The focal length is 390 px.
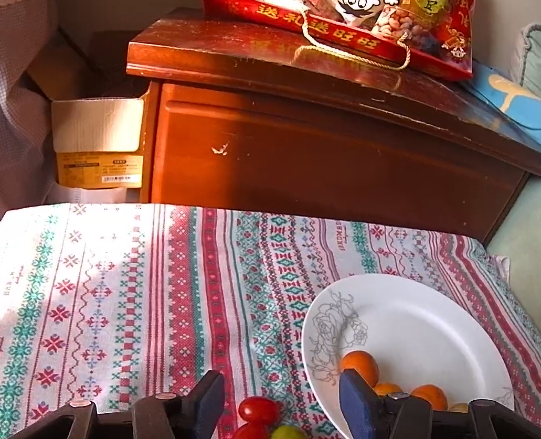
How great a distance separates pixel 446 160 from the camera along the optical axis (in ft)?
1.314

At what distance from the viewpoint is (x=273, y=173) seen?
393mm

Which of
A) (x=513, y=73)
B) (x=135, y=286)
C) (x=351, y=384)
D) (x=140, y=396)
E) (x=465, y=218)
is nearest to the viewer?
(x=351, y=384)

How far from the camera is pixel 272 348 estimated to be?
280mm

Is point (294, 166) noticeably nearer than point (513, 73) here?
Yes

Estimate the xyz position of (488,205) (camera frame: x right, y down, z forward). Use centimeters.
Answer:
(27.8, -2.7, 45.0)

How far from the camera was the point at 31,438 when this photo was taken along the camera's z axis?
65 millimetres

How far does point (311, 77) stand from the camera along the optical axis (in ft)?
1.058

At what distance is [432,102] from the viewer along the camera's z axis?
36.4 cm

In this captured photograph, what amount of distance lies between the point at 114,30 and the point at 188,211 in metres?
0.500

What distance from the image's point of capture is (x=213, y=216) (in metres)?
0.371

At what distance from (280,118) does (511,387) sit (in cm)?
32.7

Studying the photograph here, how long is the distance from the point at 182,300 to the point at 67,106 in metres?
0.316

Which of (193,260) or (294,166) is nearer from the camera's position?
(193,260)

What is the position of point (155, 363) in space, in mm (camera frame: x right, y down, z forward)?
(-79, 95, 245)

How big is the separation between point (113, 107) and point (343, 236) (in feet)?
1.047

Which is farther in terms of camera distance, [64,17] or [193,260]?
[64,17]

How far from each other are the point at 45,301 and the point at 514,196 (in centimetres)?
53.9

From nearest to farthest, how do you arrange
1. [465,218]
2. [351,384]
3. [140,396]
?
1. [351,384]
2. [140,396]
3. [465,218]

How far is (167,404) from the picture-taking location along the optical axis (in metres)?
0.092

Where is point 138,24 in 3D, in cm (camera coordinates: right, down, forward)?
(-24.4, -37.4, 64.3)

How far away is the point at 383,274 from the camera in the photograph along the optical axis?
0.366 metres

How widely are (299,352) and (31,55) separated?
46.2 centimetres
